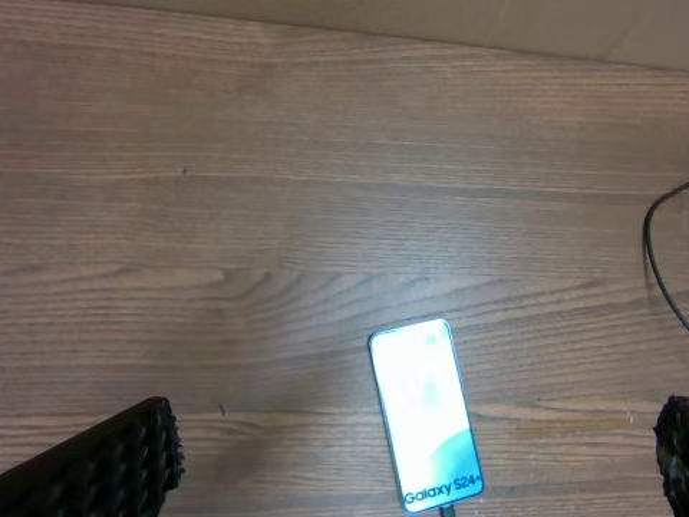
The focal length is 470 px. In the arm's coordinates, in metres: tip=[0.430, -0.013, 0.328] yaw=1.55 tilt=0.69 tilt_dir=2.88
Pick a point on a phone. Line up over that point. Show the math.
Phone: at (412, 352)
Going straight down, the gripper lands at: (326, 373)
Error right in the image ≈ 0.077 m
Error up in the image ≈ 0.020 m
Image right, in the arm's axes = (cos(yaw), sin(yaw)) = (cos(1.55), sin(1.55)) = (0.021, 1.000)
Image up, in the arm's axes = (-sin(yaw), cos(yaw)) = (-1.000, 0.021)
Move = error right × image right + error up × image up = 0.077 × (0.021, 1.000) + 0.020 × (-1.000, 0.021) = (-0.018, 0.077) m
Goal = tip + move = (0.430, -0.013) + (-0.018, 0.077) = (0.412, 0.064) m
Length of the move = √((-0.018)² + 0.077²) = 0.079 m
Lined up before the move (within 0.02 m)? 0.079 ≥ 0.02, so no
